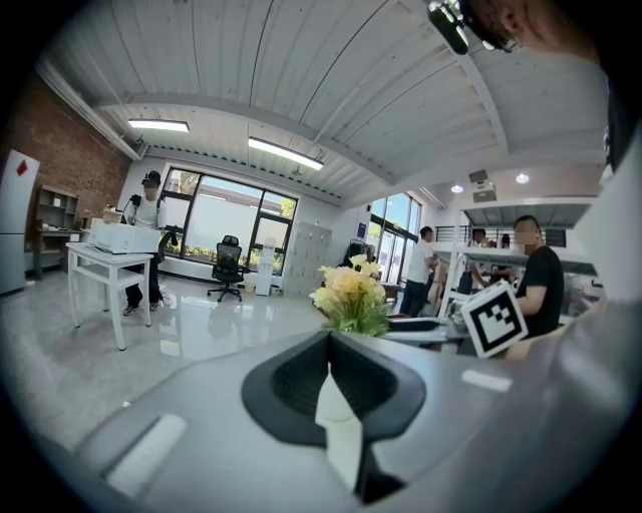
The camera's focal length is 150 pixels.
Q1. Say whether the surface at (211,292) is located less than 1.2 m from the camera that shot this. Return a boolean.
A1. False

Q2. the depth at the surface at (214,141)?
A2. ~2.10 m.

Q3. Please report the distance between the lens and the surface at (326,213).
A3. ~4.09 m.

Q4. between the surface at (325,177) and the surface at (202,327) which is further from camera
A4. The surface at (325,177).

